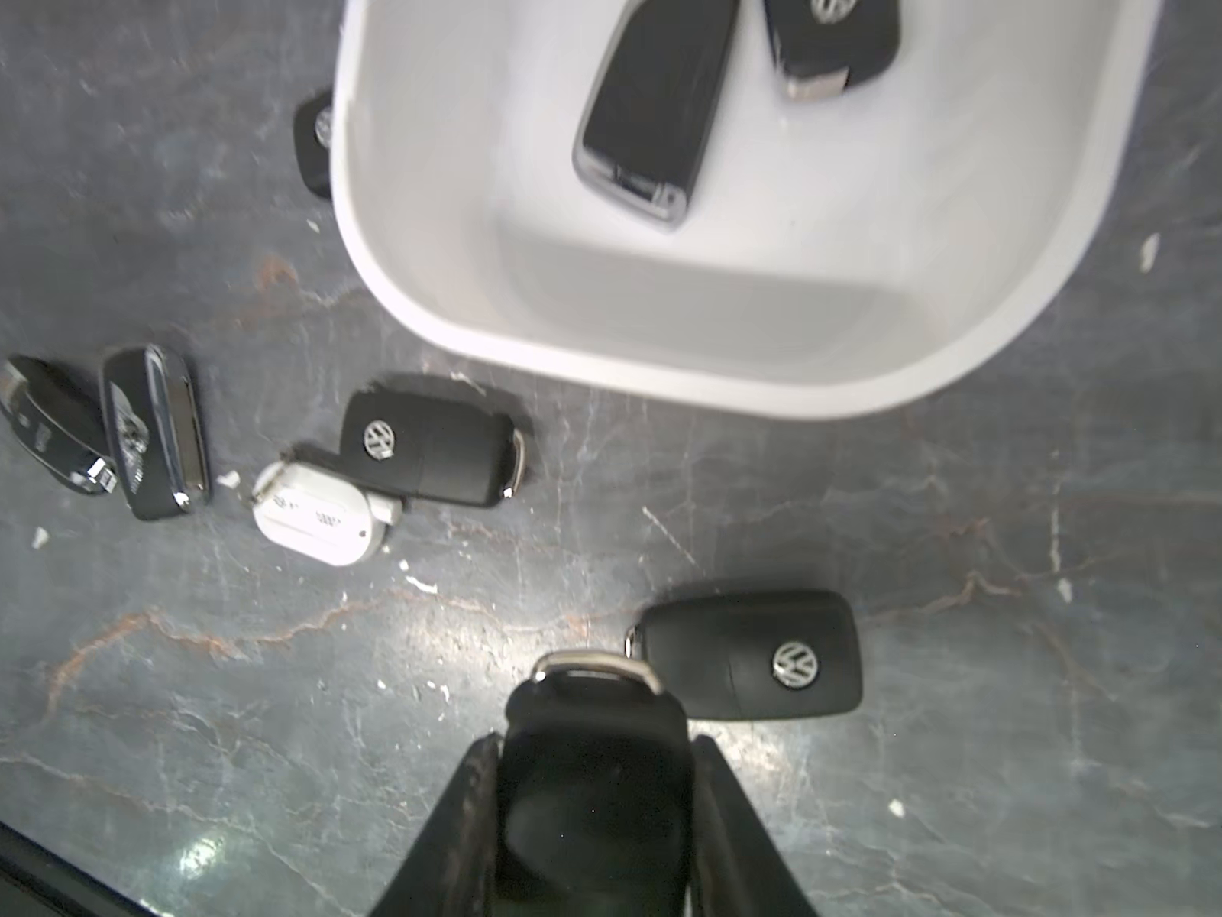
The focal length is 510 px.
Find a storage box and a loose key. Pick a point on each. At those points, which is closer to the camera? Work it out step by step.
Storage box: pixel (667, 393), depth ≈ 10.8 cm
Loose key: pixel (755, 654), depth ≈ 15.1 cm
Comparison: 10.8 < 15.1
Answer: storage box
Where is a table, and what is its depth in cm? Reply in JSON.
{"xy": [192, 715], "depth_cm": 22.4}
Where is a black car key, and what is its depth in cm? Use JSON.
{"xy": [590, 811], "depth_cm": 8.1}
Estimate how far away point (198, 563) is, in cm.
22.2
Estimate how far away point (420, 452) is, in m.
0.177
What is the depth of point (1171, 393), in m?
0.140
